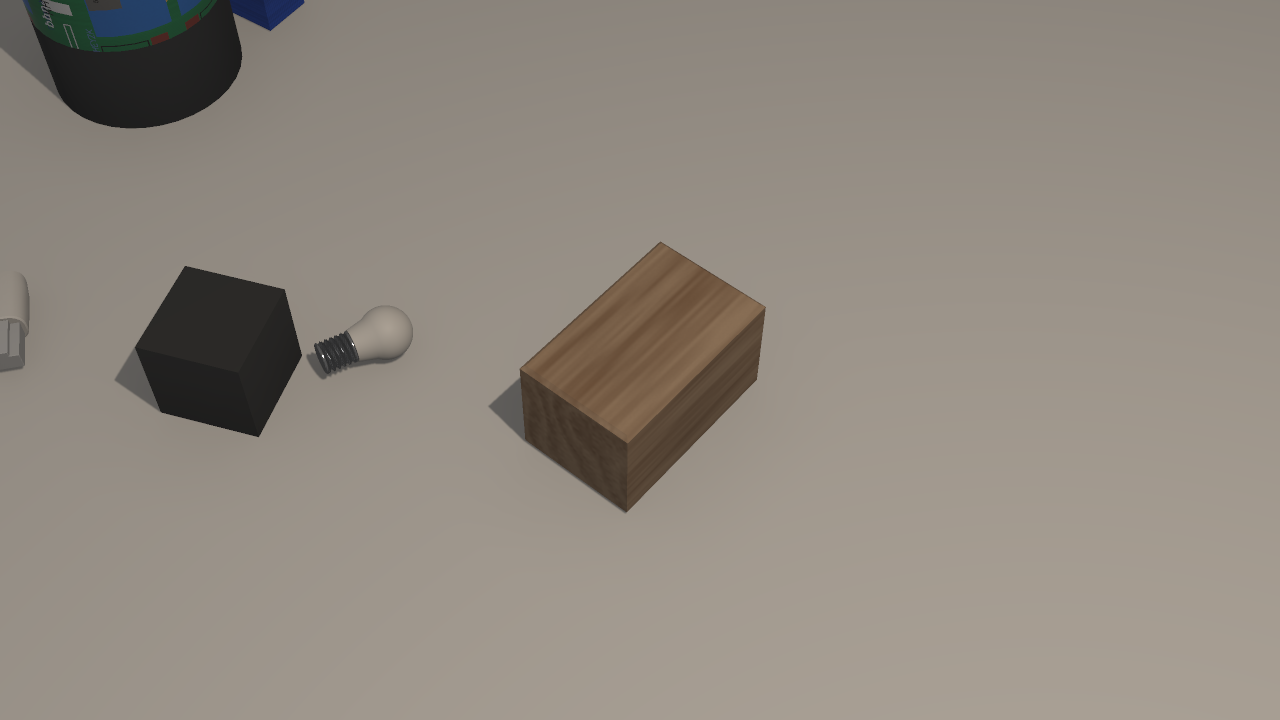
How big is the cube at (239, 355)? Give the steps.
Actual size ≈ 5.4 cm
Endpoints: (144, 331), (294, 369)
Size in the image = sqrt((294 - 144)^2 + (369 - 331)^2) = 155 px
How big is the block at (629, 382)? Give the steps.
Actual size ≈ 8.3 cm
Endpoints: (554, 460), (727, 283)
Size in the image = sqrt((727 - 554)^2 + (460 - 283)^2) = 248 px
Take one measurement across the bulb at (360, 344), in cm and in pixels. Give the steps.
Actual size ≈ 3.4 cm
Endpoints: (321, 364), (409, 320)
Size in the image = sqrt((409 - 321)^2 + (364 - 320)^2) = 98 px
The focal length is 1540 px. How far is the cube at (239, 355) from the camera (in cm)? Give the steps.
Distance = focal length * actual size / size in the image = 1540 * 5.4 / 155 = 53.7 cm
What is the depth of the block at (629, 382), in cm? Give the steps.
Distance = focal length * actual size / size in the image = 1540 * 8.3 / 248 = 51.5 cm
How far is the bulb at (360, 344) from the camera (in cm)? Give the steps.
Distance = focal length * actual size / size in the image = 1540 * 3.4 / 98 = 53.4 cm
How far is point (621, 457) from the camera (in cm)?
48.6
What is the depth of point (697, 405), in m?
0.508
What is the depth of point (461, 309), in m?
0.562
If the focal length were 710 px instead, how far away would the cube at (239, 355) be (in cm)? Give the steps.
Distance = focal length * actual size / size in the image = 710 * 5.4 / 155 = 24.7 cm
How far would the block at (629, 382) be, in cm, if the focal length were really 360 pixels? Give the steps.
Distance = focal length * actual size / size in the image = 360 * 8.3 / 248 = 12.0 cm
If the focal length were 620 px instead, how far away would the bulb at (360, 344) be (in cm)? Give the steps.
Distance = focal length * actual size / size in the image = 620 * 3.4 / 98 = 21.5 cm
